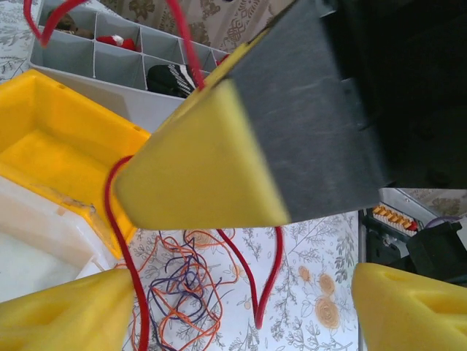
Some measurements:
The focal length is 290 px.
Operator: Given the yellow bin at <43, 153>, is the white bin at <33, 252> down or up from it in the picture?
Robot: Down.
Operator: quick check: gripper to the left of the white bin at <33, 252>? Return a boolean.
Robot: False
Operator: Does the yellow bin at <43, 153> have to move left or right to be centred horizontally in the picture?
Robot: Right.
